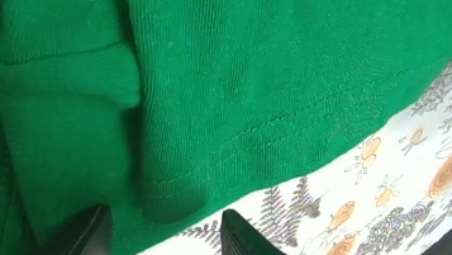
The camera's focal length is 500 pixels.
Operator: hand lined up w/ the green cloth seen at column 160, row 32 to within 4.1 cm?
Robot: nope
